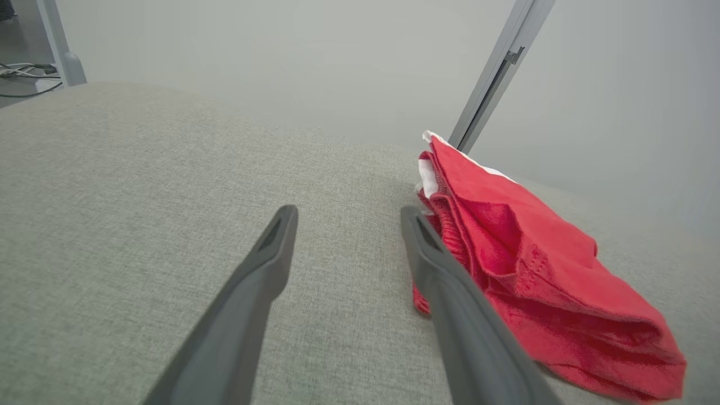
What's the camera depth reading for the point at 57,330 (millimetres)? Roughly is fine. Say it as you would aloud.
one hundred twenty-seven millimetres

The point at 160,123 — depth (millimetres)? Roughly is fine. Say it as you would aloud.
two hundred ninety-five millimetres

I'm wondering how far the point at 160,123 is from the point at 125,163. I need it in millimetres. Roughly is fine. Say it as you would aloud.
eighty-five millimetres

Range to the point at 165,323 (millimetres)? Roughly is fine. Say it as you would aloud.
one hundred forty-two millimetres

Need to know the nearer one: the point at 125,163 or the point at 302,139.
the point at 125,163

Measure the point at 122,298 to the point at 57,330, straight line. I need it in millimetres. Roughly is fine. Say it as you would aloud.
thirty millimetres

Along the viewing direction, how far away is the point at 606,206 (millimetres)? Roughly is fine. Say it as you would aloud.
three hundred eighty-three millimetres

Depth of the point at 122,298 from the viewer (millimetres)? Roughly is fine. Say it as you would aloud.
one hundred forty-six millimetres

